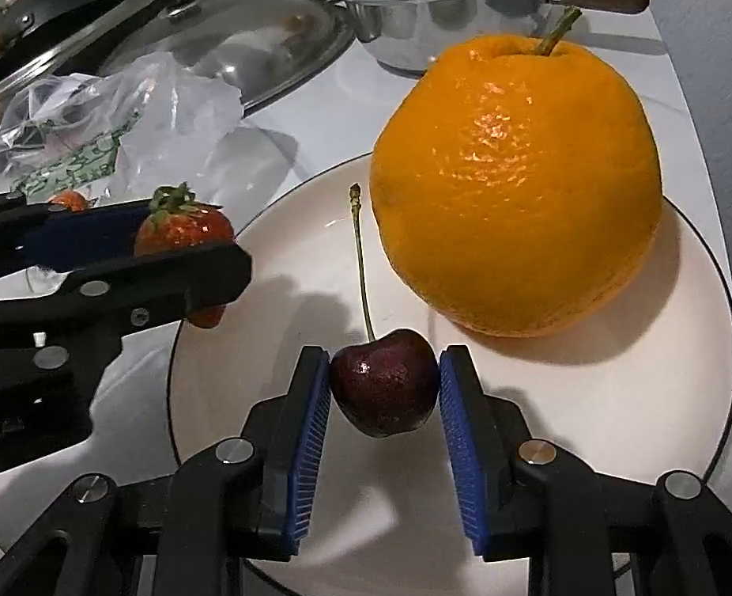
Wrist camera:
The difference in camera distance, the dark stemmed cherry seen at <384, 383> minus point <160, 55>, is -5.3 inches.
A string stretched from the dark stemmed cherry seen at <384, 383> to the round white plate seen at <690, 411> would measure 3.4 inches.
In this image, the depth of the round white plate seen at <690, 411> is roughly 4.5 inches.
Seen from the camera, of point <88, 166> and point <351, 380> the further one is point <88, 166>.
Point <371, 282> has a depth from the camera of 7.7 inches.
